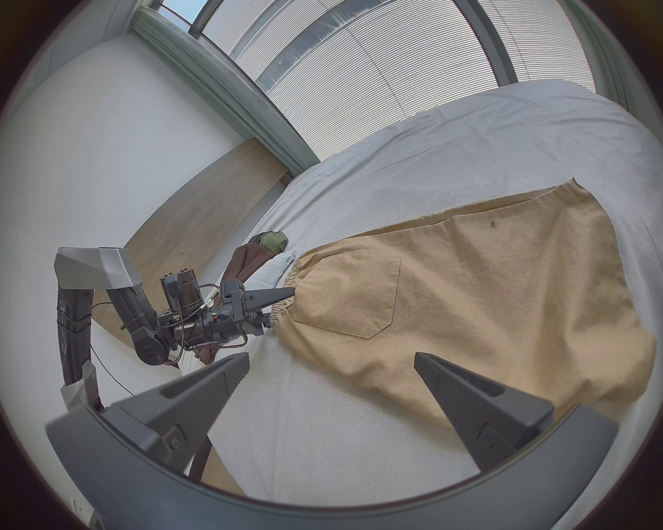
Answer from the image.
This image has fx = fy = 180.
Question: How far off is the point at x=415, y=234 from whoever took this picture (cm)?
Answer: 23cm.

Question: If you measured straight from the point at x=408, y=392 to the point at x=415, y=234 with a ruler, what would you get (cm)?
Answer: Around 19cm, point to point.

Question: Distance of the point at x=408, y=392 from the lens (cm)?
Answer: 12cm from the camera.

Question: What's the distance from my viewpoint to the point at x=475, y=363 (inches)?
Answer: Around 5in.

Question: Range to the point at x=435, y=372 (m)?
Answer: The point at x=435, y=372 sits about 0.07m away.

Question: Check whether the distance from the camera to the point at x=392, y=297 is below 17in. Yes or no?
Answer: yes

